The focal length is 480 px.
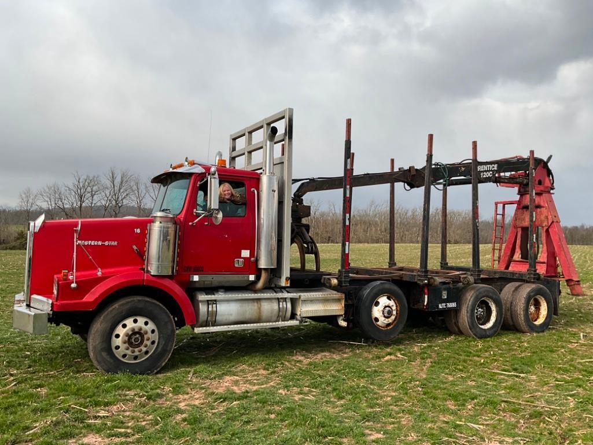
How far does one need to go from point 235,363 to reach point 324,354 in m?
1.56

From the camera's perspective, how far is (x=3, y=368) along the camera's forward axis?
6.61 m

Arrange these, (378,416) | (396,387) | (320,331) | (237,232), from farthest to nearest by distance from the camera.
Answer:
(320,331)
(237,232)
(396,387)
(378,416)

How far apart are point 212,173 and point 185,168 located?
2.58 feet

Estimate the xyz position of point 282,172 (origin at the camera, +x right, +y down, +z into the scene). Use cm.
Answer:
(-24, -82, 793)

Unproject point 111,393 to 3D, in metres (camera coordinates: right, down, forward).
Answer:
(-2.17, 2.00, 5.65)

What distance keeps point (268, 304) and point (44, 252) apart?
3246 mm

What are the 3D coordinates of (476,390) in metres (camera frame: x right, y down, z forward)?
(2.27, 2.12, 6.08)

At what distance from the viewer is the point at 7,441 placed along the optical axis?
14.3 feet

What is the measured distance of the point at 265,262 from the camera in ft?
24.5

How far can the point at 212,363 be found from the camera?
718cm

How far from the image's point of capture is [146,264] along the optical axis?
6812mm

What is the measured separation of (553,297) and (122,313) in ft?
28.4

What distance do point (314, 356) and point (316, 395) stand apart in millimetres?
1959

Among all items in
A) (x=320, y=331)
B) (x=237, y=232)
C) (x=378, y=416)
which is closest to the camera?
(x=378, y=416)

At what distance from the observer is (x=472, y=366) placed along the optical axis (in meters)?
7.20

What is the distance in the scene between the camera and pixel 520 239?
11.4 metres

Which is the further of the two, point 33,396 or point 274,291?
point 274,291

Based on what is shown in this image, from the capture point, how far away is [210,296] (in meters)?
7.10

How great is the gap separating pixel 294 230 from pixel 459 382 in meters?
3.71

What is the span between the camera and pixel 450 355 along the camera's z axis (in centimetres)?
782

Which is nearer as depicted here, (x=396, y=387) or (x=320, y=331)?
(x=396, y=387)

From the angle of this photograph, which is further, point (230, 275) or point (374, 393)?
point (230, 275)
